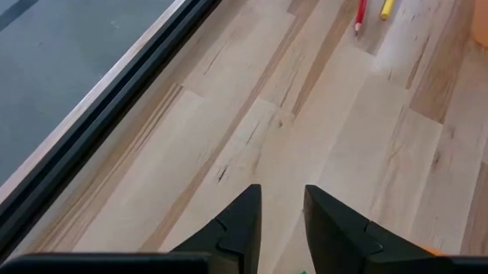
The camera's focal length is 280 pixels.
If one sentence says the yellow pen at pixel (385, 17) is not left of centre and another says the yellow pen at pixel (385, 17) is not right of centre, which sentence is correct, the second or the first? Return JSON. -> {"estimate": "the first"}
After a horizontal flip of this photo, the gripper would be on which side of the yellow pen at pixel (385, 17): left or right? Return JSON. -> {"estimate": "right"}
